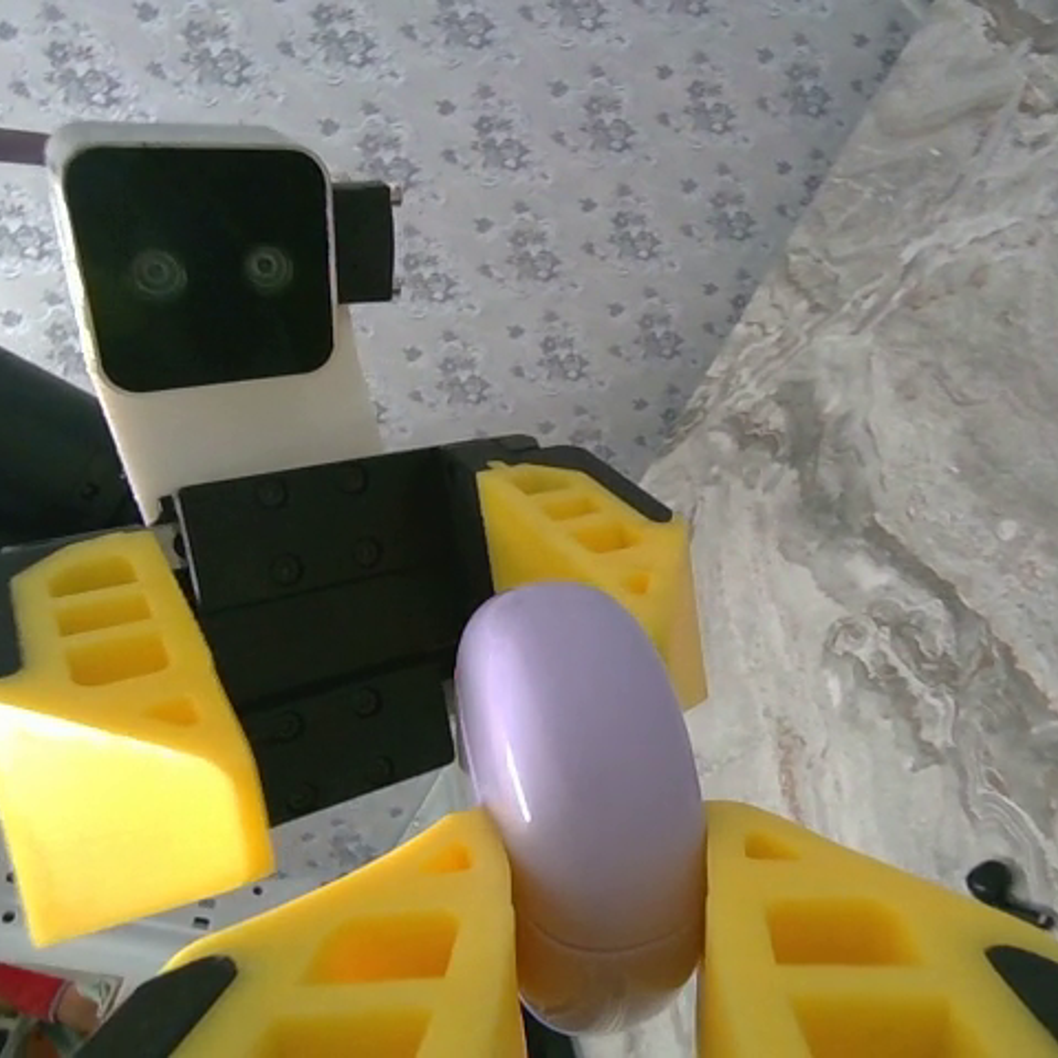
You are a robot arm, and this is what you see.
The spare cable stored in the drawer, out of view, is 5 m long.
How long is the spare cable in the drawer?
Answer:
5 m
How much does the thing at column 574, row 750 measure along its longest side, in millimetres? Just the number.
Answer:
45
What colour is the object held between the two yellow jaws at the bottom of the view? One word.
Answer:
Purple
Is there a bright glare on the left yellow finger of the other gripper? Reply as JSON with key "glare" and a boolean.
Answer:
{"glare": true}
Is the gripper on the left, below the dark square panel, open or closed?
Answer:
It is open, with its two fingers spread apart.
